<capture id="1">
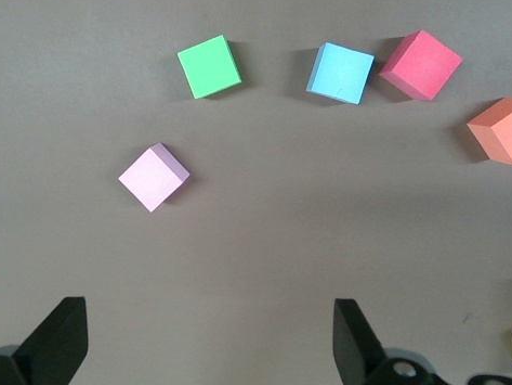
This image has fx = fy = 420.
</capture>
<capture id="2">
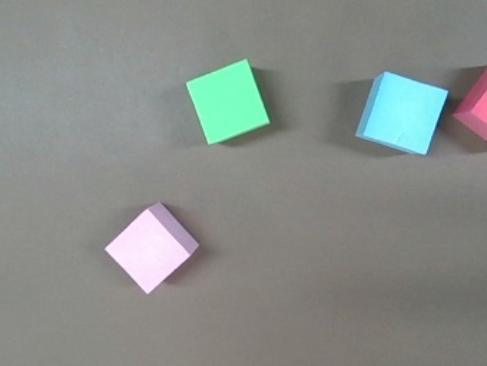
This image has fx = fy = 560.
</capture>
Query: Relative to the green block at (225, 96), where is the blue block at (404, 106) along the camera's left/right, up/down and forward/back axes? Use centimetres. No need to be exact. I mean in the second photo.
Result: right by 16 centimetres, down by 1 centimetre and back by 1 centimetre
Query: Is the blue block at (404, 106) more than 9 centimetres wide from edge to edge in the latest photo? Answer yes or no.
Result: no
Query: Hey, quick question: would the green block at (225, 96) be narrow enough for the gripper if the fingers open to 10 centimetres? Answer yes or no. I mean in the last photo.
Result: yes
